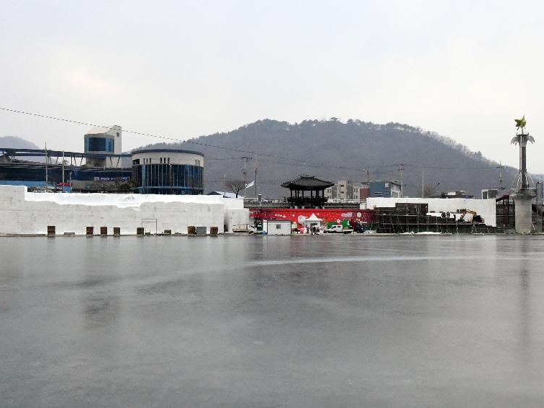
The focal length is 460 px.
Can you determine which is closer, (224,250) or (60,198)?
(224,250)

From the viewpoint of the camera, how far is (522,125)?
203 ft

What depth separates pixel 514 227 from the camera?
60823 mm

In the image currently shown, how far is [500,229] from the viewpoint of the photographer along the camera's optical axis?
59.1 m

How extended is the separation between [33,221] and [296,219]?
28.6 metres

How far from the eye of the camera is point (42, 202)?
45787 mm

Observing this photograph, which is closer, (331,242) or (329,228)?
(331,242)

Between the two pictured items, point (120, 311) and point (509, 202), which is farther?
point (509, 202)

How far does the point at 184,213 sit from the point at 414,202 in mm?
31310

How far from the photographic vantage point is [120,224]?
1880 inches

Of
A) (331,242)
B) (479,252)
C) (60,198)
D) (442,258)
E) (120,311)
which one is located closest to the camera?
(120,311)

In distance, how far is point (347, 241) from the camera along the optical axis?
38115 millimetres

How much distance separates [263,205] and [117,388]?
71.4 meters

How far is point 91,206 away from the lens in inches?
1856

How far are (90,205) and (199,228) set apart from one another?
37.6ft

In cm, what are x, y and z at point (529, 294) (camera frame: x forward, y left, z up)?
(1118, -632, -223)

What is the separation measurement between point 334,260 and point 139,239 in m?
23.3

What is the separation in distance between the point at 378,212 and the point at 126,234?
30619mm

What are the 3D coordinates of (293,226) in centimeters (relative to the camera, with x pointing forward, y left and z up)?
(5496, -265, -270)

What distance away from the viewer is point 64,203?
46534 mm

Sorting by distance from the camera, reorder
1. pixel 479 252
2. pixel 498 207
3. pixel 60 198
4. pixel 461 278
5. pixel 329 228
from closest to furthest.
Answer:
pixel 461 278
pixel 479 252
pixel 60 198
pixel 329 228
pixel 498 207

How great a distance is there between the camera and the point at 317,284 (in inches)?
503

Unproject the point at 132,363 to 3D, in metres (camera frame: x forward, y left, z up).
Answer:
(5.82, 1.79, -2.04)
